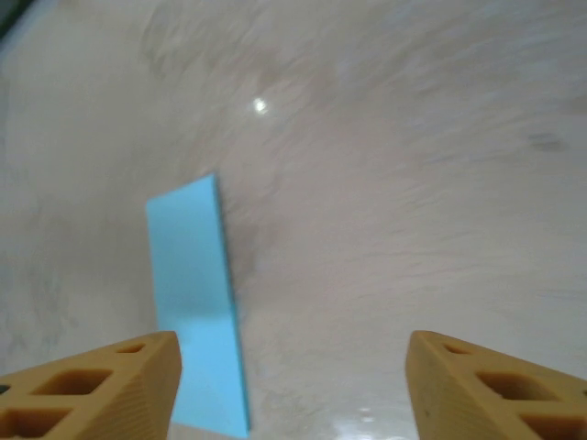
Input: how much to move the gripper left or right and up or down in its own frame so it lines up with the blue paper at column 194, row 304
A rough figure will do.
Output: 8 cm left, then 13 cm down
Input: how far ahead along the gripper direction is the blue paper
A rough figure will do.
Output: 17 cm
